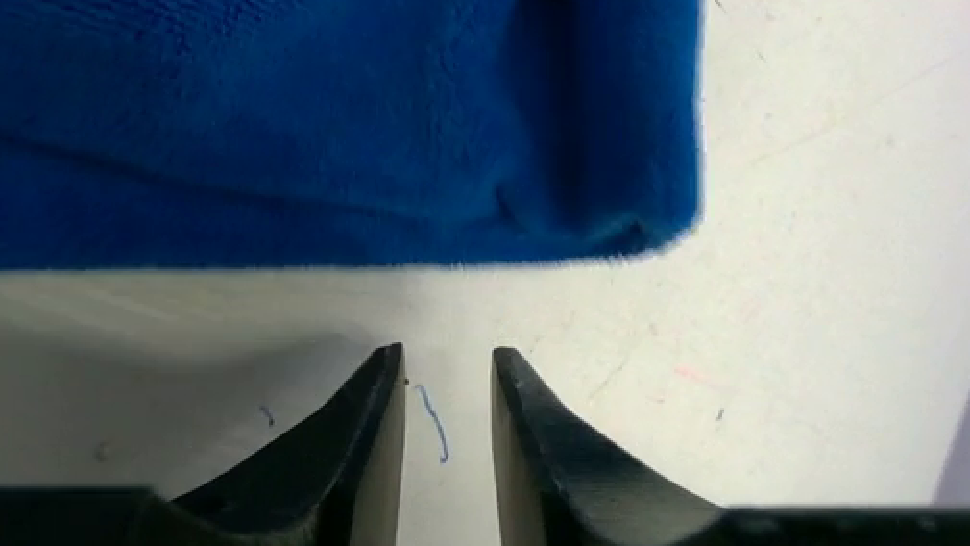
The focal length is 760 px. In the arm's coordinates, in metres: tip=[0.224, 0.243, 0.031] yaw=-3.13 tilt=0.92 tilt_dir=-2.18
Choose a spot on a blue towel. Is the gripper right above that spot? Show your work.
Blue towel: at (137, 33)
Where the gripper would land: (383, 342)
Gap right in the picture ≈ -0.053 m
Gap up in the picture ≈ 0.060 m
Picture right, in the arm's axes = (cos(yaw), sin(yaw)) = (cos(-3.13), sin(-3.13)) = (-1.000, -0.012)
Picture up, in the arm's axes = (-sin(yaw), cos(yaw)) = (0.012, -1.000)
Move = gap right · picture right + gap up · picture up = -0.053 · (-1.000, -0.012) + 0.060 · (0.012, -1.000) = (0.054, -0.059) m
New position = tip + move = (0.224, 0.243) + (0.054, -0.059) = (0.278, 0.184) m
Distance to move = √(0.054² + (-0.059)²) = 0.080 m
Lined up (within 0.02 m)? 0.080 ≥ 0.02, so no
